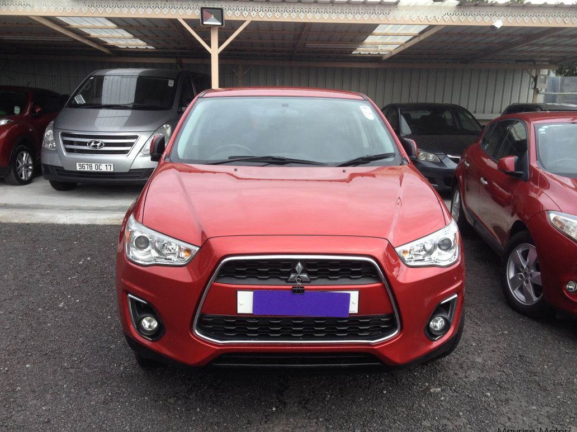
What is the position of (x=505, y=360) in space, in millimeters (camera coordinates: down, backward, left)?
(856, -2926, -1283)

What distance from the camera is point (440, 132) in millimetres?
8081

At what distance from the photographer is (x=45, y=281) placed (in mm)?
4046

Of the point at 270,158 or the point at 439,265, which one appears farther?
the point at 270,158

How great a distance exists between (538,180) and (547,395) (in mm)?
1624

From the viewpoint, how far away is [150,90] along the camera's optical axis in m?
7.50

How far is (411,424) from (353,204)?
108 cm

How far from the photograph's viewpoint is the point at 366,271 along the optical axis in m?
2.14

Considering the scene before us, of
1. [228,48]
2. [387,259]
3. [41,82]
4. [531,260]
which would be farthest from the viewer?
[41,82]

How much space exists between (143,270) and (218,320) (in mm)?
415

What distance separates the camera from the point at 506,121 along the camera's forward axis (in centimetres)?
474

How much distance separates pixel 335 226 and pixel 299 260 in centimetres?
26

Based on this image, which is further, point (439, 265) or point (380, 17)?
point (380, 17)

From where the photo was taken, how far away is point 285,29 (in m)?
9.62

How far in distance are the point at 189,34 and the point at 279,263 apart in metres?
9.59

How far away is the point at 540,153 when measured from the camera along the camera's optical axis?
3.84 meters

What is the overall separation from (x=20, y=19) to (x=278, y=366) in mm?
9747

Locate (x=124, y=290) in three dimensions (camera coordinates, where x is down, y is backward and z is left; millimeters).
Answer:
(350, -2316, 765)

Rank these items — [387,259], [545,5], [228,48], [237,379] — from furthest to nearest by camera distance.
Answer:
[228,48], [545,5], [237,379], [387,259]

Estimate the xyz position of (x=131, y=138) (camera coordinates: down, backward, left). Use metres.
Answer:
(-1.04, -6.64, 2.11)

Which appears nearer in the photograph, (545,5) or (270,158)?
(270,158)

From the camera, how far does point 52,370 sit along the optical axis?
2.73 meters

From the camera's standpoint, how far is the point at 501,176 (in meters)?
4.15
